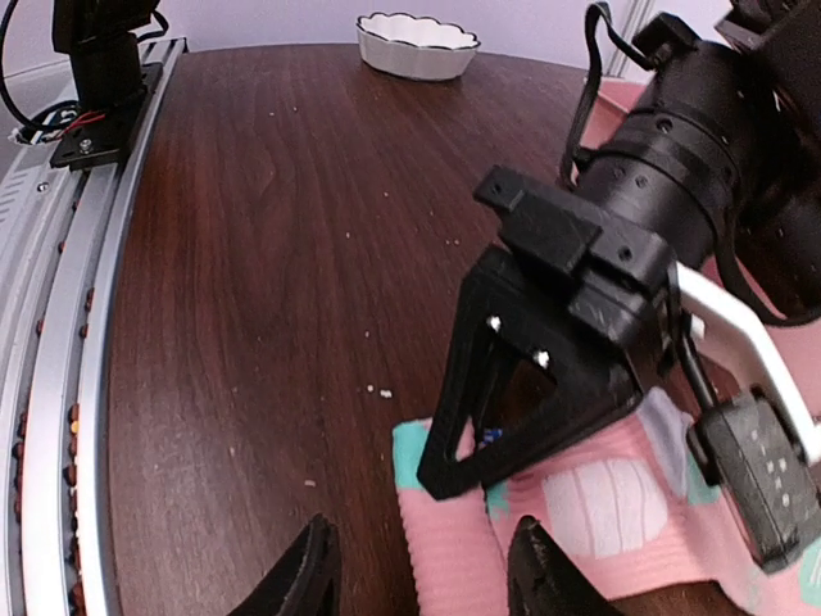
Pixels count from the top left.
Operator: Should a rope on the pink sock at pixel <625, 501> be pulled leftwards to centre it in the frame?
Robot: yes
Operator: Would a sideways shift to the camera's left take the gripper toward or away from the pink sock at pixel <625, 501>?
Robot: away from
